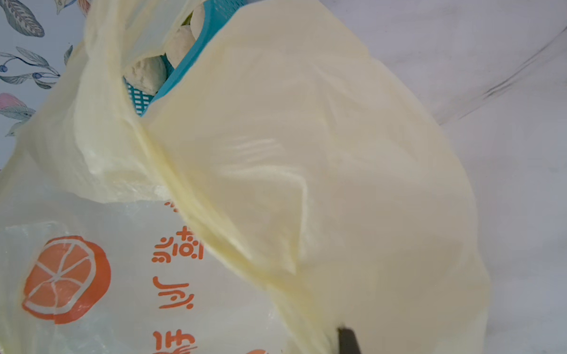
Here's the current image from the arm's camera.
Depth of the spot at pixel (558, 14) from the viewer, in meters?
Looks like 0.196 meters.

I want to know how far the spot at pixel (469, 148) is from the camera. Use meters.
Somewhere near 0.235 meters.

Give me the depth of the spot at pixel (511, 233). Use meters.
Its depth is about 0.211 meters.

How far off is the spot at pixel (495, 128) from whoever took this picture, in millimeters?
It's about 223 millimeters away.

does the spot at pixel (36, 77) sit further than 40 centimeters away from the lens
Yes.

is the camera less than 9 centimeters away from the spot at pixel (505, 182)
No.

